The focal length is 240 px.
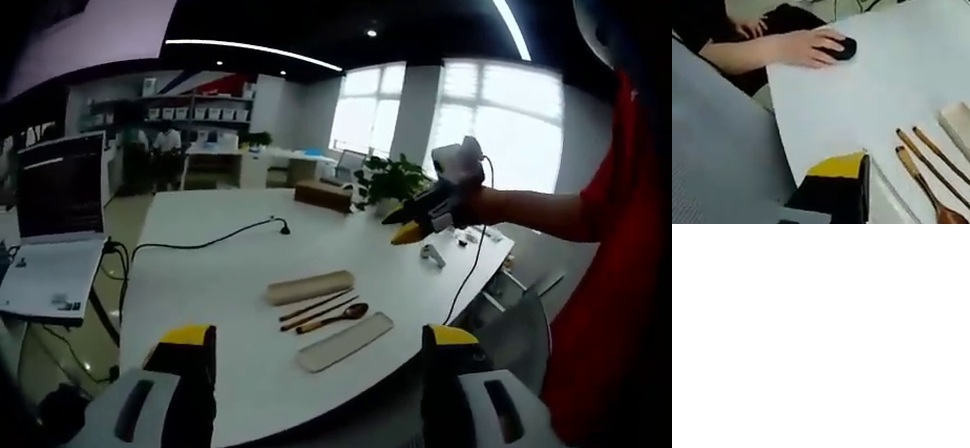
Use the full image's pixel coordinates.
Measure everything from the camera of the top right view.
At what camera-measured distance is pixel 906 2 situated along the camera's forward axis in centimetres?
60.4

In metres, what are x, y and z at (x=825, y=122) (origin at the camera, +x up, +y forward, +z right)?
(-0.020, 0.446, 0.007)

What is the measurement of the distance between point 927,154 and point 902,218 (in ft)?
0.377

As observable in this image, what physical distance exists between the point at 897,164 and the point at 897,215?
8.4 cm

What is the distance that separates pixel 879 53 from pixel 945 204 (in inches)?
13.52

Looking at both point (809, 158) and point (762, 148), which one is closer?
point (809, 158)

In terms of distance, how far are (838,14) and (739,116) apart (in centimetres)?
176.9

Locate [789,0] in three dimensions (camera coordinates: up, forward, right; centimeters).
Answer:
(105.7, 227.1, -37.6)

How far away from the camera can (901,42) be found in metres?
0.518

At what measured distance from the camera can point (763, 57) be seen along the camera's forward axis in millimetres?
549

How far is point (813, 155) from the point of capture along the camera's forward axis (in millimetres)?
417

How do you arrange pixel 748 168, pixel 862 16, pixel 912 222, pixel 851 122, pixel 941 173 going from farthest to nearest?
pixel 862 16
pixel 851 122
pixel 748 168
pixel 941 173
pixel 912 222

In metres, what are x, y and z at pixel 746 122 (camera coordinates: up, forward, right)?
(-0.027, 0.446, -0.141)

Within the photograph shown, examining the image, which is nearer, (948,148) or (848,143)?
(948,148)

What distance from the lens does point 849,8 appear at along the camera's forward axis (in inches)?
78.08

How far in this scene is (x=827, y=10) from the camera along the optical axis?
204.7 centimetres

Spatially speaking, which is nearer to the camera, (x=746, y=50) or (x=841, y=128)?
(x=841, y=128)

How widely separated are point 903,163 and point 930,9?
0.441 m

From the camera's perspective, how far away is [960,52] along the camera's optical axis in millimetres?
457

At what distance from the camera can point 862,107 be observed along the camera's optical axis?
1.459 ft

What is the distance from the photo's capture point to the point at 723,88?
428 mm

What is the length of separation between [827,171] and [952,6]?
654 millimetres

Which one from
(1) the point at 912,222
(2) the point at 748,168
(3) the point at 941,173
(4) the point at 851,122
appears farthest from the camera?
(4) the point at 851,122
